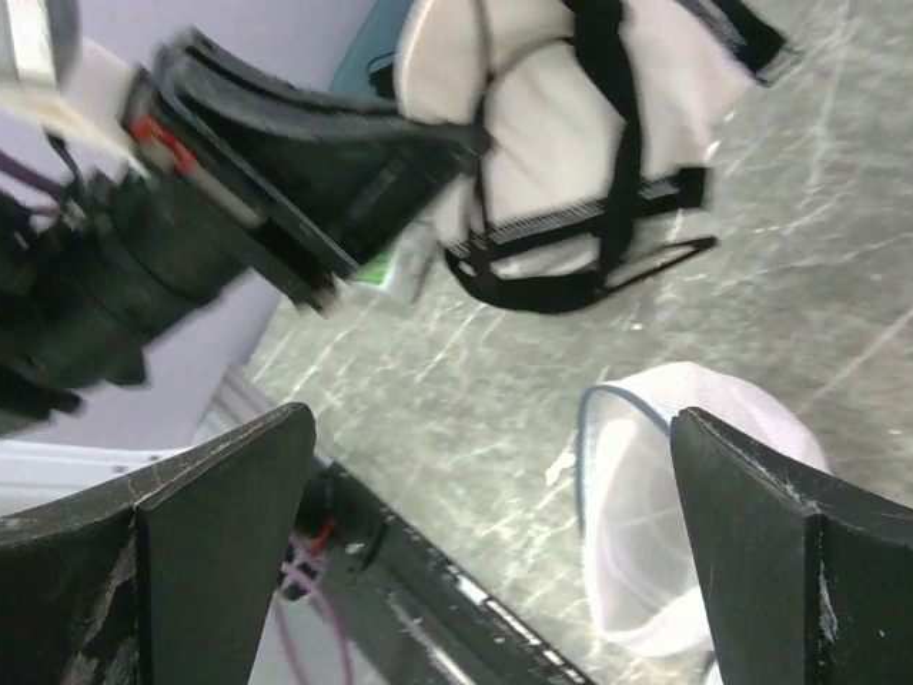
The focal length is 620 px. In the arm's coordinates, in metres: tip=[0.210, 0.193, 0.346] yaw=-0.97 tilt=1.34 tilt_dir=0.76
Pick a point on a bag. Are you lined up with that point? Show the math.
Bag: pixel (612, 84)
Spot straight below the gripper: (801, 544)
Error right in the image ≈ 0.018 m (as if seen from straight overhead; perspective puts the point's pixel left of the landing spot)
Error up in the image ≈ 0.139 m
Image right, in the arm's axes = (cos(yaw), sin(yaw)) = (cos(-0.97), sin(-0.97)) = (0.565, -0.825)
Image up, in the arm's axes = (-sin(yaw), cos(yaw)) = (0.825, 0.565)
Move = error right × image right + error up × image up = 0.018 × (0.565, -0.825) + 0.139 × (0.825, 0.565) = (0.125, 0.064) m
New position = tip + move = (0.210, 0.193) + (0.125, 0.064) = (0.335, 0.257) m
Length of the move = √(0.125² + 0.064²) = 0.140 m
Lined up (within 0.02 m)? 0.140 ≥ 0.02, so no
